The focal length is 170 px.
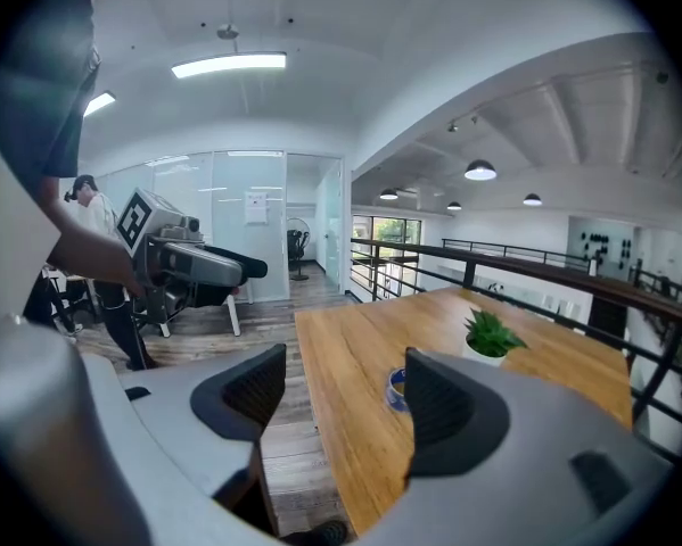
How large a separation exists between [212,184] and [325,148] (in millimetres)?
1849

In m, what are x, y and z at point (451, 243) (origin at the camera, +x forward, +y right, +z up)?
(7.021, 5.049, 1.301)

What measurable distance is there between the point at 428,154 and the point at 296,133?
3.855 metres

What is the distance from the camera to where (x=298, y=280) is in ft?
12.854

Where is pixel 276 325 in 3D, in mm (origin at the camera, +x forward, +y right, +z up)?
(1995, -791, -650)

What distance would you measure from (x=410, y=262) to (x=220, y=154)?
7.420m

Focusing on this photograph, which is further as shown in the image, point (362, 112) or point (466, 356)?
point (362, 112)

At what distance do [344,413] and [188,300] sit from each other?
0.340 meters

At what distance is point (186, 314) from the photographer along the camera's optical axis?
6.697ft

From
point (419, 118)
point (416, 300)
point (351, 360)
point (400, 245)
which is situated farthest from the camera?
point (400, 245)

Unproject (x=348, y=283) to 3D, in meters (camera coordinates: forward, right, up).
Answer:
(3.111, 0.144, -0.197)

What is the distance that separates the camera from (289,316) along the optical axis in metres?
2.240

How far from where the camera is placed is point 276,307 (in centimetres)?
249.4

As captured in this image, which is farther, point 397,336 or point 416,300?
point 416,300

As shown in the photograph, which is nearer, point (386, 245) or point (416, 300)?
point (416, 300)

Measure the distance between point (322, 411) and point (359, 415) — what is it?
7.2cm

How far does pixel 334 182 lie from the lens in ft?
9.735

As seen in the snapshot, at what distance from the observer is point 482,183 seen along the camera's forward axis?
15.839 feet

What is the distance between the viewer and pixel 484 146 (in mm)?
2903

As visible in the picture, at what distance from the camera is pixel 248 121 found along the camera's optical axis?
1945mm

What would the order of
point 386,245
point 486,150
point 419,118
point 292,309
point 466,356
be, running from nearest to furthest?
point 466,356, point 419,118, point 386,245, point 292,309, point 486,150

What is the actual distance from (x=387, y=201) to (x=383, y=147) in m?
4.123

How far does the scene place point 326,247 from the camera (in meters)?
3.911
